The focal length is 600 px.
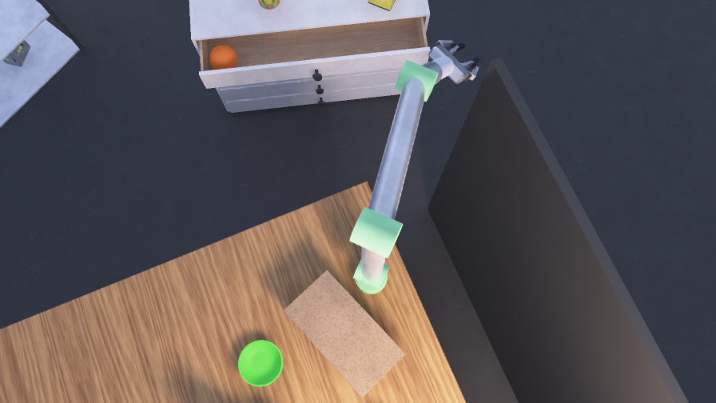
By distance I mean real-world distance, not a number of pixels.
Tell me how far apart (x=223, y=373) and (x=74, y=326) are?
0.360 metres

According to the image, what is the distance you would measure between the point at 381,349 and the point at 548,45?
152.5 centimetres

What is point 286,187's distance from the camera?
2.133 meters

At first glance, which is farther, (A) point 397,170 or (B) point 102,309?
(B) point 102,309

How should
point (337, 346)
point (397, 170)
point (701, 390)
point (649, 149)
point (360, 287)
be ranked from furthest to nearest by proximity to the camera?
point (649, 149) → point (701, 390) → point (360, 287) → point (337, 346) → point (397, 170)

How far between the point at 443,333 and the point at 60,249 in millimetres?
1348

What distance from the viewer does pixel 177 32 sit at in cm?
230.1

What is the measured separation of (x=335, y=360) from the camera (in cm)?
126.8

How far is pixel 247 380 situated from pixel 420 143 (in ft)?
3.796

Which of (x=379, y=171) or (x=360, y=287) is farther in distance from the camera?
(x=360, y=287)

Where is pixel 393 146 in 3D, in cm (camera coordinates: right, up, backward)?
(5.8, 9.0, -98.0)

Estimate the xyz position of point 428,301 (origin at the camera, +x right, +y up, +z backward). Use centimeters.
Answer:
(23.9, -33.7, -202.5)

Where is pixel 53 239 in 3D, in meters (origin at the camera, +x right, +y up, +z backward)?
(-1.057, -0.132, -2.080)

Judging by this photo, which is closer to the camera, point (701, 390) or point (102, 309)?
point (102, 309)

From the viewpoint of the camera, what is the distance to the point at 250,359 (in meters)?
1.341

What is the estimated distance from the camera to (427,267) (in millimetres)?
2056

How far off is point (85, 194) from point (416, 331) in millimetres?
1378

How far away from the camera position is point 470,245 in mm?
1753

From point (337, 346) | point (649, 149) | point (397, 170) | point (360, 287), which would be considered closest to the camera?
point (397, 170)

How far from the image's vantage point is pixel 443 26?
90.92 inches

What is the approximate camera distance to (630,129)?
2.195m

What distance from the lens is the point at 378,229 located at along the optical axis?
0.872 metres

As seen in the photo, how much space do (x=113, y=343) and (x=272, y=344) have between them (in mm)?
365
